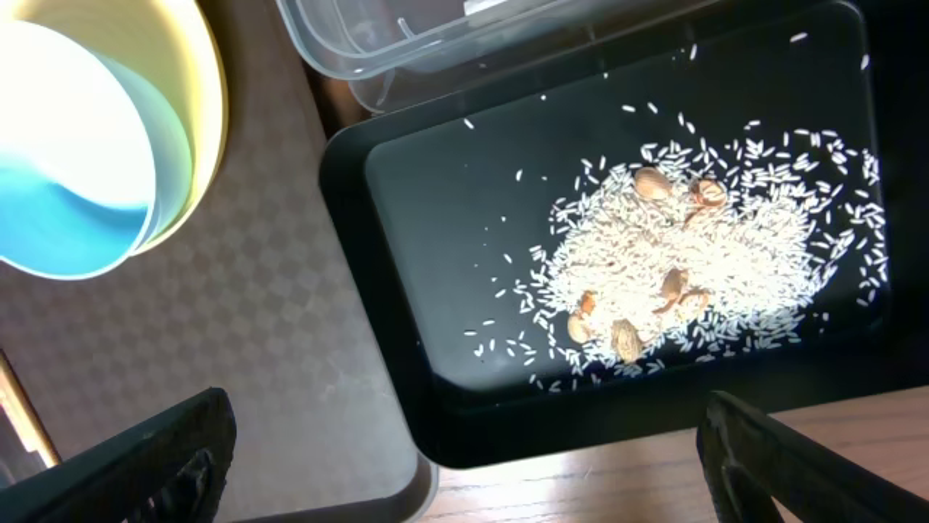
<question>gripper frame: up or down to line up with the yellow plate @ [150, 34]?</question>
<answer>up</answer>
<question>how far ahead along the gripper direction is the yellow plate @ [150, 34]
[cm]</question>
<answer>19.9 centimeters</answer>
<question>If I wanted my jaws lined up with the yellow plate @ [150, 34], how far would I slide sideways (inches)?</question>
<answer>left: 6.5 inches</answer>
